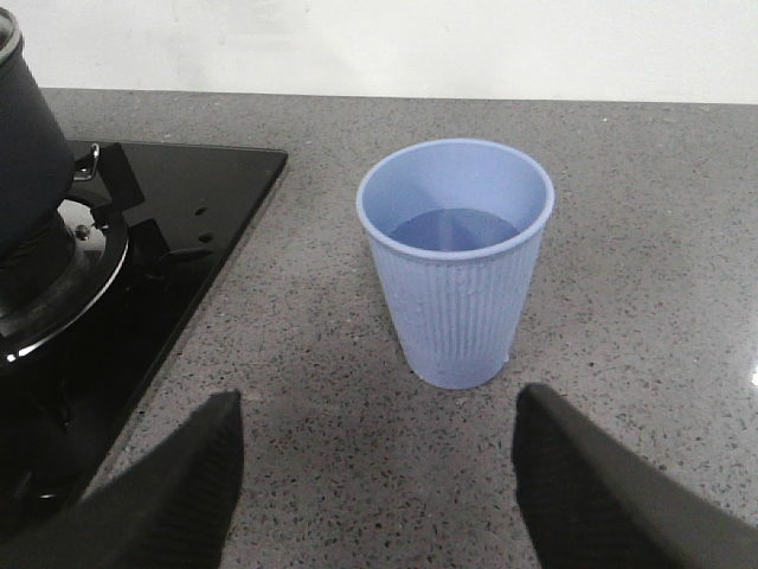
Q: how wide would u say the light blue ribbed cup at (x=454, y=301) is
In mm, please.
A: 73 mm
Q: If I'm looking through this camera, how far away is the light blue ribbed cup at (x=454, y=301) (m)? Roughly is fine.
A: 0.23 m
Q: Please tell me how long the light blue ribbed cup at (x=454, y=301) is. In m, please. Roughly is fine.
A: 0.11 m
